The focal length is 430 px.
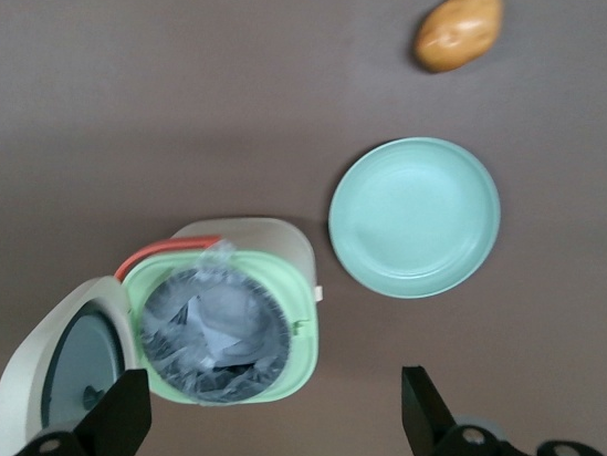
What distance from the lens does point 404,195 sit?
521 mm

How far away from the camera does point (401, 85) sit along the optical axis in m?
0.489

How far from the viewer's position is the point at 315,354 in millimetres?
400

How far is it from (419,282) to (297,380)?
224mm

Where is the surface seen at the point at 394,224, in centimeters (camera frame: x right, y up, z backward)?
(11.3, 0.5, -53.3)

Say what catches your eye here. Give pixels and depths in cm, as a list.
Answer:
- potato [458, 29]: 42.1 cm
- open cooker [303, 317]: 38.4 cm

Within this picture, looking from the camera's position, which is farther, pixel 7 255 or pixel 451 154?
pixel 7 255

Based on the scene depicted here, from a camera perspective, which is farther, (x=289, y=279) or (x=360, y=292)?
(x=360, y=292)

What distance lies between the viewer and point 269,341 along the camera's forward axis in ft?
1.262

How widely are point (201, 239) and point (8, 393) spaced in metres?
0.195

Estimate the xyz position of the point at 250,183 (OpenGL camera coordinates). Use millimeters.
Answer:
(-66, 56, -534)

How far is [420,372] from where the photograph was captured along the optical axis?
0.133m

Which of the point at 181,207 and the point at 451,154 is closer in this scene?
the point at 451,154

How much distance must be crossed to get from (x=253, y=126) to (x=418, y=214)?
229mm

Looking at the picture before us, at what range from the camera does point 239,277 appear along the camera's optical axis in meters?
0.373

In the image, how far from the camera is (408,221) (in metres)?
0.531

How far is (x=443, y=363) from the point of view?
0.592 metres

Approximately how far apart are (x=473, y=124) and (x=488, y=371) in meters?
0.339
